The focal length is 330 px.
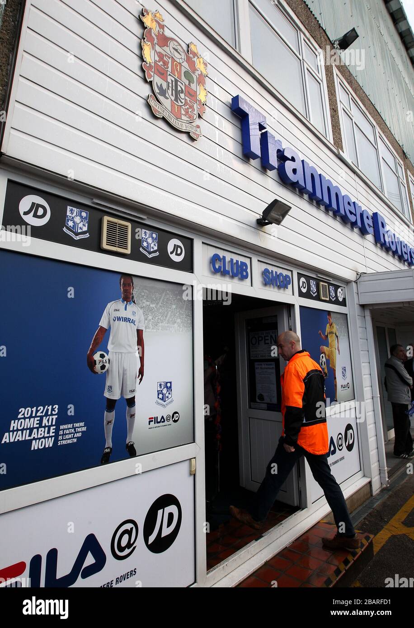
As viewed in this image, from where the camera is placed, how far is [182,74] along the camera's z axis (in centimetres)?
284

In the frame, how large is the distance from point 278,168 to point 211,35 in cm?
147

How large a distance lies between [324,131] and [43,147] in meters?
5.02

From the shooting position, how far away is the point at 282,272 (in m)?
3.87

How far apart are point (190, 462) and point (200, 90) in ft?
10.5

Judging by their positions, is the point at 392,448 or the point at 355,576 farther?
the point at 392,448

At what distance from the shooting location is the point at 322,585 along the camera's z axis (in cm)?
251

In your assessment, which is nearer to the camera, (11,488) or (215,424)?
(11,488)

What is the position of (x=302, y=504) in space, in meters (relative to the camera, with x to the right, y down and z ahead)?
(1.06, 2.12, 3.64)

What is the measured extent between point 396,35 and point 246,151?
10.5 metres

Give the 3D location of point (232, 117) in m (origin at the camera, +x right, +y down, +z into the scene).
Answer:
(0.26, -2.04, 3.40)

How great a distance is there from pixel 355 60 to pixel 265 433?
7733 millimetres

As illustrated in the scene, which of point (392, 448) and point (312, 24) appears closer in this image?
point (312, 24)

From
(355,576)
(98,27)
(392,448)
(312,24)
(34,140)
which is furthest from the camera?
(392,448)

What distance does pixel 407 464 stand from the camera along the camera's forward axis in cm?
591

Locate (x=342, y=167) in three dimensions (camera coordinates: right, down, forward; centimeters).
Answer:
(237, -256, 572)

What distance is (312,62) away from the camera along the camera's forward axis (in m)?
5.50

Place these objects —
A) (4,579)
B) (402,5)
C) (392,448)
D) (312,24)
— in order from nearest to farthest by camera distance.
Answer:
(4,579), (312,24), (392,448), (402,5)

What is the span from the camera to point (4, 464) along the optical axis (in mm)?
1576

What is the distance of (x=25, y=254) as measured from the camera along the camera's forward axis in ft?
5.81

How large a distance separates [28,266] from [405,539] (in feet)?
14.4

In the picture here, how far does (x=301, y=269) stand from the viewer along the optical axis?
427 cm

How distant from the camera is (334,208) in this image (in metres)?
5.01
